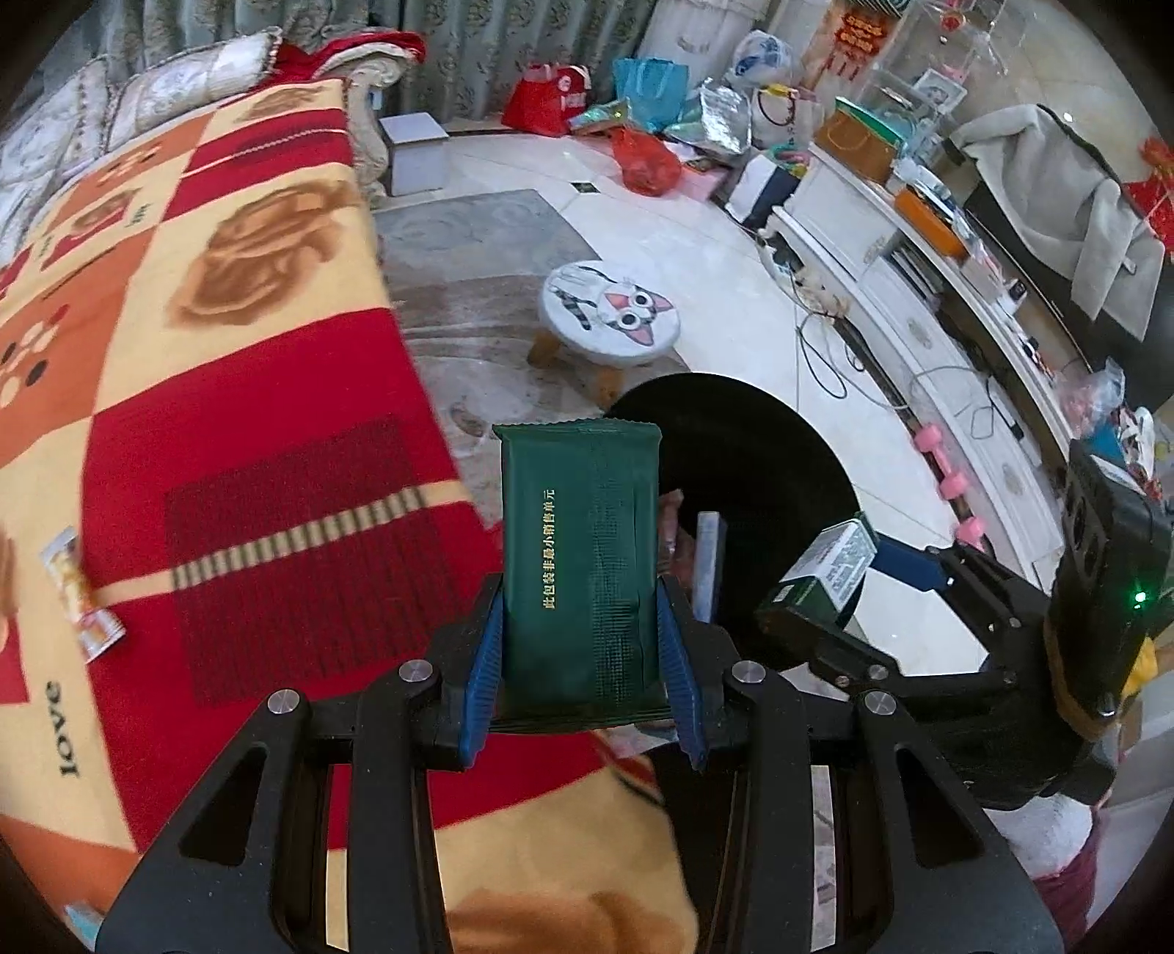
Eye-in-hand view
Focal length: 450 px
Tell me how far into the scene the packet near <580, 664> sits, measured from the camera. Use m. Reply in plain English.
The range from the camera to the packet near <580, 664> is 0.106 metres.
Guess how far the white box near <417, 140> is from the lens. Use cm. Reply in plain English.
From the lens, the white box near <417, 140> is about 97.0 centimetres away.
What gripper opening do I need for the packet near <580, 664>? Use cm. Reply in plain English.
Side to side, the width of the packet near <580, 664> is about 3.8 centimetres.
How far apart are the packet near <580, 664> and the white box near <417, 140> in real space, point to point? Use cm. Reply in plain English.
The distance from the packet near <580, 664> to the white box near <417, 140> is 142.0 centimetres.
